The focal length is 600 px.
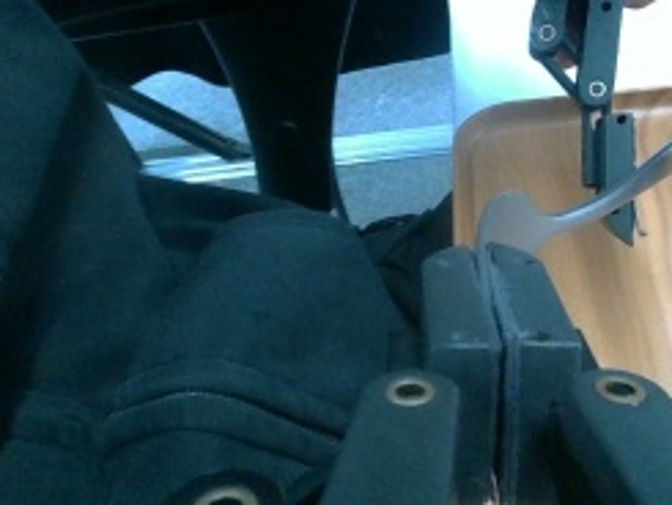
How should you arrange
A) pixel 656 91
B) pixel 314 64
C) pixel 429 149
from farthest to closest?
1. pixel 429 149
2. pixel 314 64
3. pixel 656 91

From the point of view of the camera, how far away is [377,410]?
6.9 centimetres

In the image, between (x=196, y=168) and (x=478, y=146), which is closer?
(x=478, y=146)

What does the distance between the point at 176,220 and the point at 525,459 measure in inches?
12.99

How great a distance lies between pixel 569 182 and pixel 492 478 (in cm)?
23.9

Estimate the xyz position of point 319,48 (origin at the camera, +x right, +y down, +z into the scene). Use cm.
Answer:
(-1.0, -14.6, 43.5)

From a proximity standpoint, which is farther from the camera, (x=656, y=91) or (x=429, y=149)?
(x=429, y=149)

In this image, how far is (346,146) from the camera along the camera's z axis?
5.414ft

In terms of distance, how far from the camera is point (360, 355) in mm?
266

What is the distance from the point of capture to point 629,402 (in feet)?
0.215

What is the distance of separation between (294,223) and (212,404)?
14.0cm

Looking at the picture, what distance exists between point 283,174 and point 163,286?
0.853 ft

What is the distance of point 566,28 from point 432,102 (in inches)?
60.05

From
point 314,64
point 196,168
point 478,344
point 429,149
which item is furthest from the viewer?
point 196,168

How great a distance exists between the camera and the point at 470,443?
0.080m

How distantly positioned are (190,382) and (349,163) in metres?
1.438

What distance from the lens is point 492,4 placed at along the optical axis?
42.2cm

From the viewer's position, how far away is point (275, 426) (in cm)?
20.6

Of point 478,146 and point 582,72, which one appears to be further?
point 478,146

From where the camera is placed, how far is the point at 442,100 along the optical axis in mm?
1645

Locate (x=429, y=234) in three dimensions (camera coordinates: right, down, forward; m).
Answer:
(0.062, -0.012, 0.387)

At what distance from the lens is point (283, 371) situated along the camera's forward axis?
0.772ft

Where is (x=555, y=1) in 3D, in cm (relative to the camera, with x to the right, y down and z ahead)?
(6.6, -7.6, 17.3)
